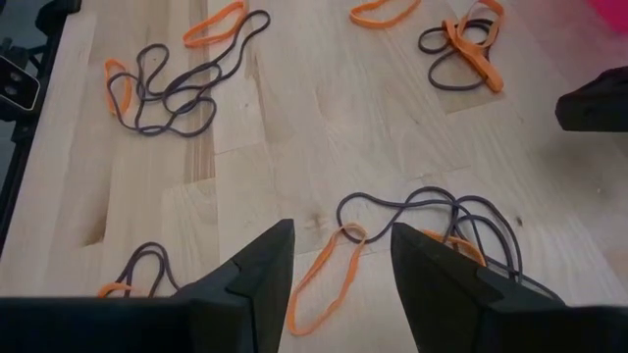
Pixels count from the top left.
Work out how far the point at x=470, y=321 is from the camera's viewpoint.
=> It's roughly 6.2 centimetres from the lens.
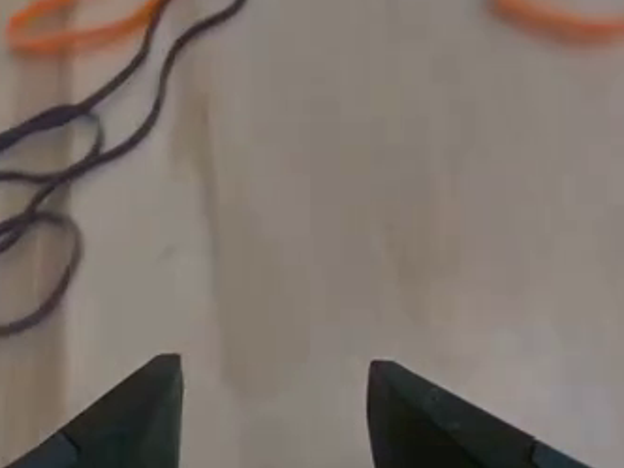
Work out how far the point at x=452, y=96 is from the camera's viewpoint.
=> It's roughly 19.4 centimetres from the lens.
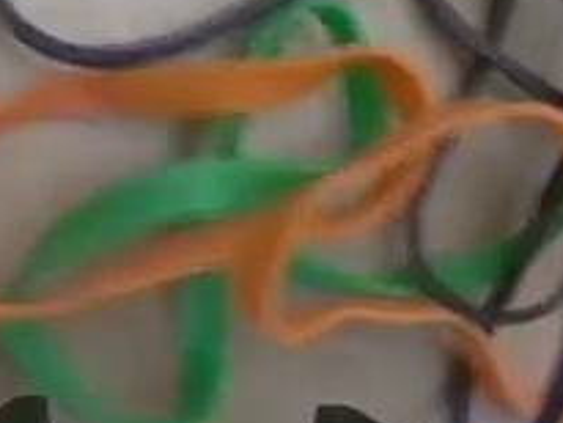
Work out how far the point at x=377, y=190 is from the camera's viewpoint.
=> It's roughly 11.7 centimetres from the lens.
